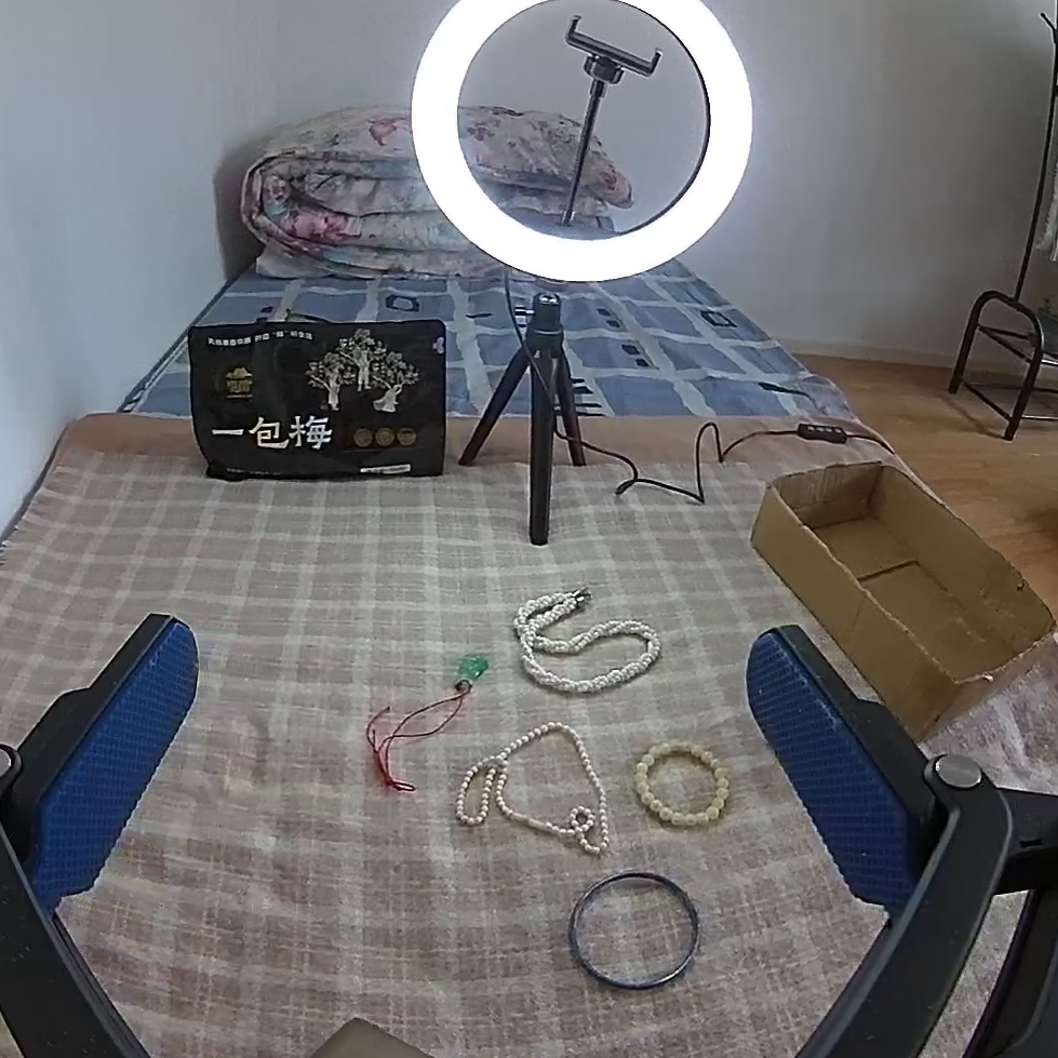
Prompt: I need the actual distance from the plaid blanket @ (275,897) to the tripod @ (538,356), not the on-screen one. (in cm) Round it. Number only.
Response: 44

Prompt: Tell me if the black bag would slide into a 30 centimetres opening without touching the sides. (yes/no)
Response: Yes

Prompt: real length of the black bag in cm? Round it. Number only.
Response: 23

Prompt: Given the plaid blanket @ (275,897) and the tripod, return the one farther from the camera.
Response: tripod

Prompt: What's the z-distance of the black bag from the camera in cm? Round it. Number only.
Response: 59

